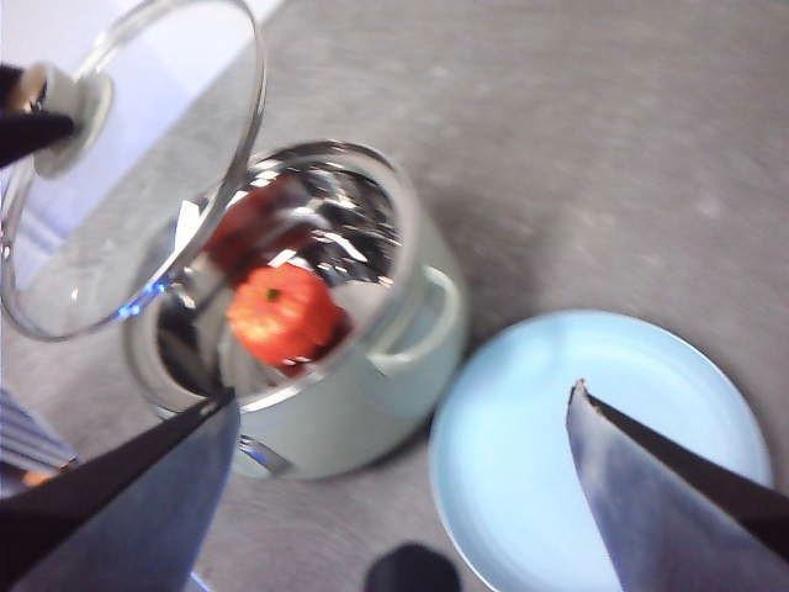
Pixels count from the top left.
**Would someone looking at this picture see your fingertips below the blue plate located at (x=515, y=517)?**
no

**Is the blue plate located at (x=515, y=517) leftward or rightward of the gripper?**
right

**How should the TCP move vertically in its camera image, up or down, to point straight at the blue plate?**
down

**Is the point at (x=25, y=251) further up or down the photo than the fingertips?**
up

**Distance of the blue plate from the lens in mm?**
366 mm

